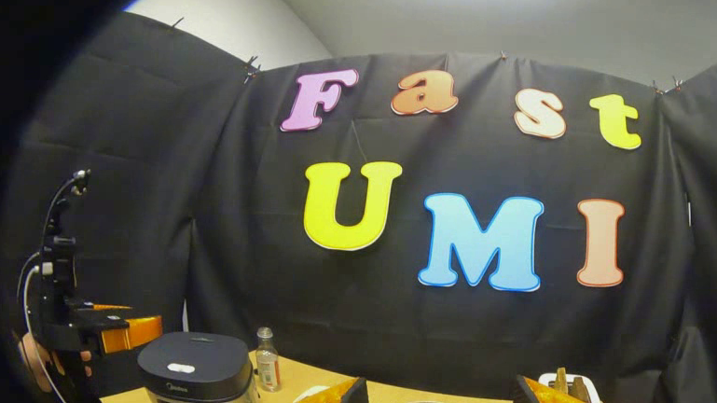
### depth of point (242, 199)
Looks like 110.5 cm.

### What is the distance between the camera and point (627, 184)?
Looks like 68.8 cm.

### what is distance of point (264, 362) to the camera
About 63.6 cm.

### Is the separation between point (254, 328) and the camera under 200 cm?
yes

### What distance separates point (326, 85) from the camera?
Maybe 115.4 cm.

